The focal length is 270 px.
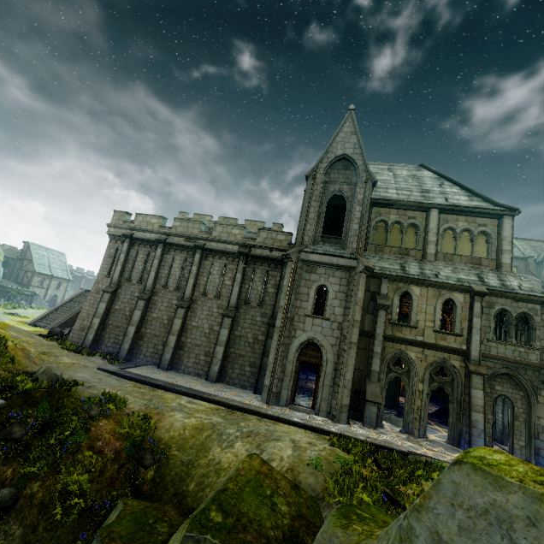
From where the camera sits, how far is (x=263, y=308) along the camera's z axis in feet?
61.4

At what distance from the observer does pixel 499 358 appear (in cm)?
1439

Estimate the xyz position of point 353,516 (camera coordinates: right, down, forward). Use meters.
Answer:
(1.48, 4.41, 4.95)

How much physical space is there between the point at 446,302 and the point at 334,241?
13.6 m

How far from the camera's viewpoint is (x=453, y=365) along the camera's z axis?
48.6 feet

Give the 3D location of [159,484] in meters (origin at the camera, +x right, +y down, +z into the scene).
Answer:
(-3.60, 6.80, 8.76)

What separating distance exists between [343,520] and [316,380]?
35.0ft

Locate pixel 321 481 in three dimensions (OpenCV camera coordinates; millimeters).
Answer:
(1451, 6180, 8071)

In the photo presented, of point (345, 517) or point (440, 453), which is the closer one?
point (345, 517)

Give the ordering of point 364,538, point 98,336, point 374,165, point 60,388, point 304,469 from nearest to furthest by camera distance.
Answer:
point 364,538 < point 304,469 < point 60,388 < point 98,336 < point 374,165

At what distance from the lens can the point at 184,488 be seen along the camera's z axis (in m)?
8.72

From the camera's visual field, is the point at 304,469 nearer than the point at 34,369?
Yes

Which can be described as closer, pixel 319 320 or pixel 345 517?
pixel 345 517

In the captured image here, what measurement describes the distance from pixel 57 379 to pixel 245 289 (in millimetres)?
11210

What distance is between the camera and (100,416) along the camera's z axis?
10.1m

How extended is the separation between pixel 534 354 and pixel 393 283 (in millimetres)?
7651

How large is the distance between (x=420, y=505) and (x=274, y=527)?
370cm

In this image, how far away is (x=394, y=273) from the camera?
16.4 metres

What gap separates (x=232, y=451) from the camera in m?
9.66

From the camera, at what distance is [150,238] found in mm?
21252

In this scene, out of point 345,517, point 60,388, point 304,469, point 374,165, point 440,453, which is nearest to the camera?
point 345,517

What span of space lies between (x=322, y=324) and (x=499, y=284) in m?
10.3

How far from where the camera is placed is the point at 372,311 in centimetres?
1624
